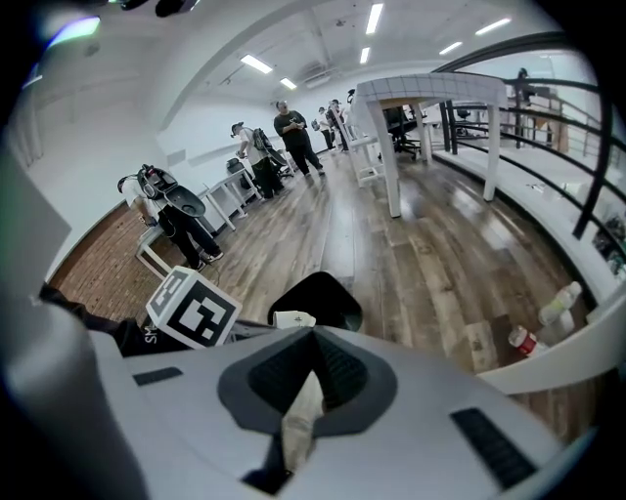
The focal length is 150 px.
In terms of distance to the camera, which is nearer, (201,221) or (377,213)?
(377,213)

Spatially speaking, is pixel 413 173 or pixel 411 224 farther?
pixel 413 173

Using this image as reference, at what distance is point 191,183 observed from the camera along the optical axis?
205.1 cm

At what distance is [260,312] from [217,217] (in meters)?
2.515

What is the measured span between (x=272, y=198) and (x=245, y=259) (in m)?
1.728

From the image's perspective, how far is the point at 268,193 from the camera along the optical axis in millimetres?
2622

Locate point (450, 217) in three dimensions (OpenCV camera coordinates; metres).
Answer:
(0.796, -0.221, 0.681)

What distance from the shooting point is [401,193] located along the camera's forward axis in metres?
1.057

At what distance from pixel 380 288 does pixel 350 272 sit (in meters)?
0.170

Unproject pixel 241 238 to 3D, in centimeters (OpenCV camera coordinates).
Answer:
(-92.5, -19.9, 173.8)

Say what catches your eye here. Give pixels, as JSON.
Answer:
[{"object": "crumpled tissue", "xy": [299, 426]}]

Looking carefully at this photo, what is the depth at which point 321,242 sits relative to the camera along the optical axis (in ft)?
3.301

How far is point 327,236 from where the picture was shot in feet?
3.360

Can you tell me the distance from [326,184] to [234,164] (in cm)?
245.3

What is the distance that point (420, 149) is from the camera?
158.8 cm

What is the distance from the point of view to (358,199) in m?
1.250

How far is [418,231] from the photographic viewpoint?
0.718 m

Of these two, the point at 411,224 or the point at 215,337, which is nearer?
the point at 215,337
